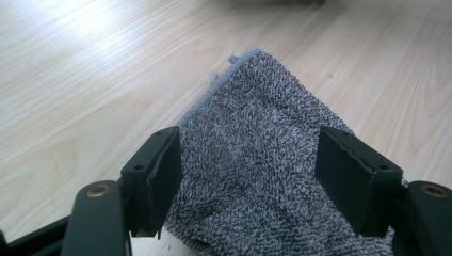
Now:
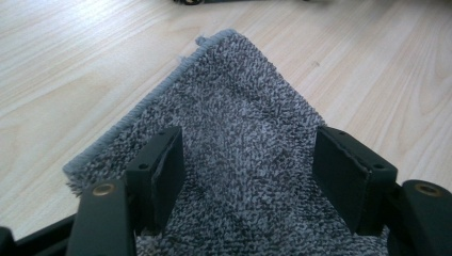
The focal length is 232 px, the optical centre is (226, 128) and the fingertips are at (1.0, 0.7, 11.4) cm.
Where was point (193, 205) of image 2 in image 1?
[236, 201]
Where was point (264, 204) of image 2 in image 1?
[304, 195]
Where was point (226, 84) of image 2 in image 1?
[257, 96]
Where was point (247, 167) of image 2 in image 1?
[285, 165]
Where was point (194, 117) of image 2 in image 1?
[232, 125]
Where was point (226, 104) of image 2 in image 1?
[259, 112]
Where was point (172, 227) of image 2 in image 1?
[222, 220]
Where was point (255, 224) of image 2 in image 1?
[298, 211]
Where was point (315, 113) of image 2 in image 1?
[336, 117]
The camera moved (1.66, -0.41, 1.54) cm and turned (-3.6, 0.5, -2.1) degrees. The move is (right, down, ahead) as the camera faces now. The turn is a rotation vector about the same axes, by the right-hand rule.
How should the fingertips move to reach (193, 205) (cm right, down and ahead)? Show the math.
Match in image 1: (236, 201)
Lens distortion: small
Corrected for the turn = (236, 201) rotated by (3.6, -0.5, 2.1) degrees = (231, 186)
Shift in x = 231 − 193 = 38 px
Pixels from centre = 231 − 226 = 5 px
Depth = (focal length × move right − pixels from centre × move ahead) ÷ shift = (232 × 1.66 − 5 × 1.54) ÷ 38 = (385.12 − 7.7) ÷ 38 = 377.42 ÷ 38 = 9.9 cm
Right of the camera = (x − centre x) × depth ÷ focal length = (193 − 226) × 9.9 ÷ 232 = -1.4 cm
Down from the camera = (y − centre y) × depth ÷ focal length = (205 − 128) × 9.9 ÷ 232 = 3.3 cm
Offset = (right, down, depth) − fingertips = (-1.4, 3.3, 9.9) − (1.0, 0.7, 11.4) = (-2.4, 2.6, -1.5) cm
Between the fingers? no
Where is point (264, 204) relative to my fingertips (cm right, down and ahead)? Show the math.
Match in image 1: (304, 195)
Lens distortion: small
Corrected for the turn = (304, 195) rotated by (3.6, -0.5, 2.1) degrees = (298, 182)
Shift in x = 298 − 264 = 34 px
Pixels from centre = 298 − 226 = 72 px
Depth = (focal length × move right − pixels from centre × move ahead) ÷ shift = (232 × 1.66 − 72 × 1.54) ÷ 34 = (385.12 − 110.88) ÷ 34 = 274.24 ÷ 34 = 8.1 cm
Right of the camera = (x − centre x) × depth ÷ focal length = (264 − 226) × 8.1 ÷ 232 = 1.3 cm
Down from the camera = (y − centre y) × depth ÷ focal length = (204 − 128) × 8.1 ÷ 232 = 2.7 cm
Offset = (right, down, depth) − fingertips = (1.3, 2.7, 8.1) − (1.0, 0.7, 11.4) = (0.3, 2.0, -3.3) cm
Between the fingers? maybe
